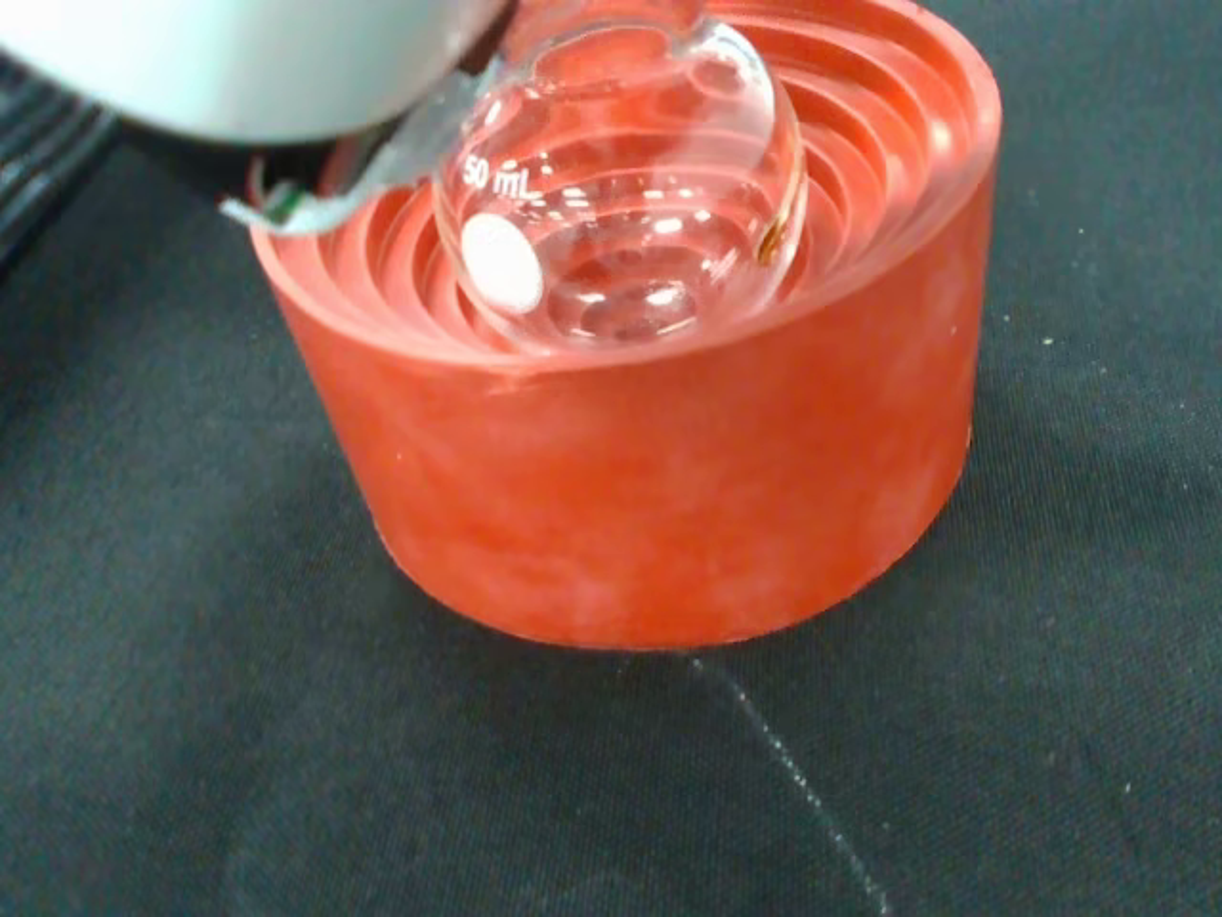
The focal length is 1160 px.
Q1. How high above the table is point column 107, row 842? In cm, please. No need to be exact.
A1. 0

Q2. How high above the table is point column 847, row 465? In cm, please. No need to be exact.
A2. 2

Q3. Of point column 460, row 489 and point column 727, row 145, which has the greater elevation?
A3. point column 727, row 145

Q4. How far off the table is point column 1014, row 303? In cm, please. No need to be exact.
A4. 0

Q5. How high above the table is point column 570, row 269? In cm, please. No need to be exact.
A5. 4

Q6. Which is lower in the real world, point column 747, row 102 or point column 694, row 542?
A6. point column 694, row 542

